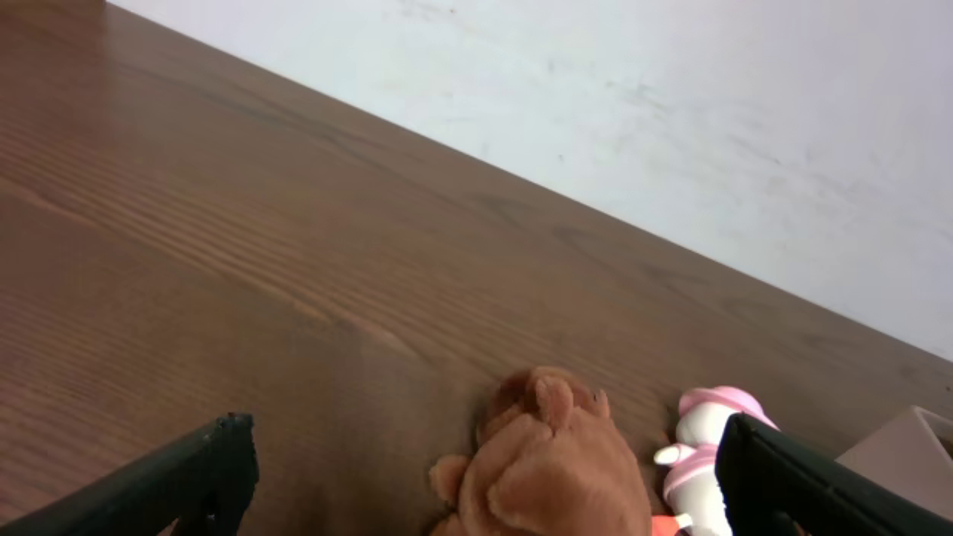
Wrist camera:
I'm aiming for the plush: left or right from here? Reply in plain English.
My answer: right.
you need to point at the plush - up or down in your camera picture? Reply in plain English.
It's down.
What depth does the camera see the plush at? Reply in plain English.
Estimated at 181 millimeters.
